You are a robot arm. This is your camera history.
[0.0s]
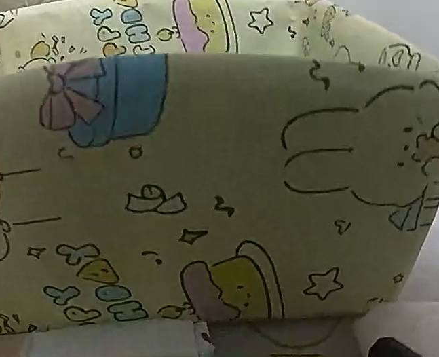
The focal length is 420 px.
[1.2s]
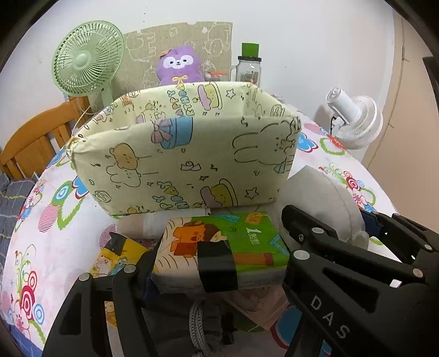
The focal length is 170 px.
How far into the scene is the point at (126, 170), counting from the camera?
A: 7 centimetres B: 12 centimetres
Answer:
B: 12 centimetres
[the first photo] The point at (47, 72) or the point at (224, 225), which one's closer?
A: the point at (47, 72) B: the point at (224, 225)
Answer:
A: the point at (47, 72)
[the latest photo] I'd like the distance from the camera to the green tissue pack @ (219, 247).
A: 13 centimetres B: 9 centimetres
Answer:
B: 9 centimetres
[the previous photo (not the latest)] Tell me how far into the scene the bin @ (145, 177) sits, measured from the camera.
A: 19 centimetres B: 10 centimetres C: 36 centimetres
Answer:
B: 10 centimetres
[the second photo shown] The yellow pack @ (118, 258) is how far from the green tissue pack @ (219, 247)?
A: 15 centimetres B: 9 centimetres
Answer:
B: 9 centimetres
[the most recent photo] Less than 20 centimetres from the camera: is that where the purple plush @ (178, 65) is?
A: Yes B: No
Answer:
B: No
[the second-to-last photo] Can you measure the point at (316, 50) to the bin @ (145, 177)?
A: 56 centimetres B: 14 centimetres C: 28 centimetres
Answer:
B: 14 centimetres
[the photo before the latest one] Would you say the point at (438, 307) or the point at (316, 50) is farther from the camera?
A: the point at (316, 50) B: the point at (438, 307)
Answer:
A: the point at (316, 50)
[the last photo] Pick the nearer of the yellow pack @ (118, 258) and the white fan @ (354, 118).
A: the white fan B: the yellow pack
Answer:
B: the yellow pack
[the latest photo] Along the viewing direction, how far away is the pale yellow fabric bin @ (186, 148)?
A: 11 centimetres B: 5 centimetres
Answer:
A: 11 centimetres
